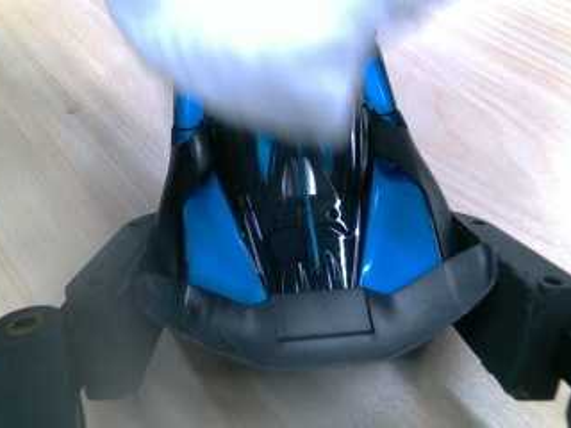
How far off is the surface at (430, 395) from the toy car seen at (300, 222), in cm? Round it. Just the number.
6
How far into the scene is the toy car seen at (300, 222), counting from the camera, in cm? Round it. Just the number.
7
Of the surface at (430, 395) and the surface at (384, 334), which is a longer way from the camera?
surface at (430, 395)
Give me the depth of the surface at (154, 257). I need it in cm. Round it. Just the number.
7
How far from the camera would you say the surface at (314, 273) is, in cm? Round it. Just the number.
7
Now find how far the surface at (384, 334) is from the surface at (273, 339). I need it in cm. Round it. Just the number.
2
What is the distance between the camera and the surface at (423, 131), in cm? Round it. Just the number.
14
